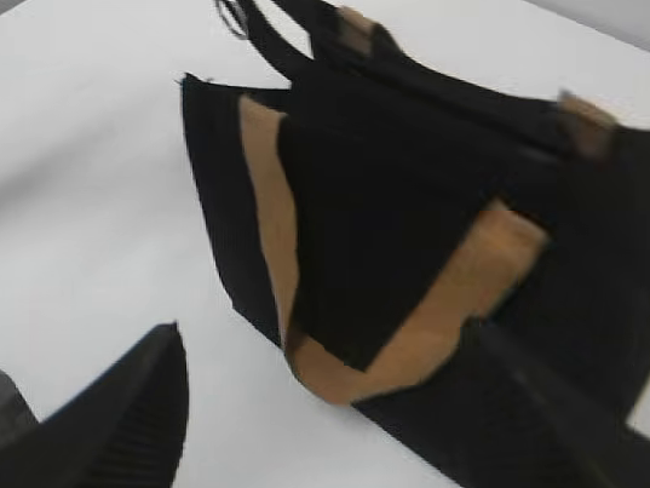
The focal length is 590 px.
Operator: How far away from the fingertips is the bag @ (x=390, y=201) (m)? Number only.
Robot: 0.152
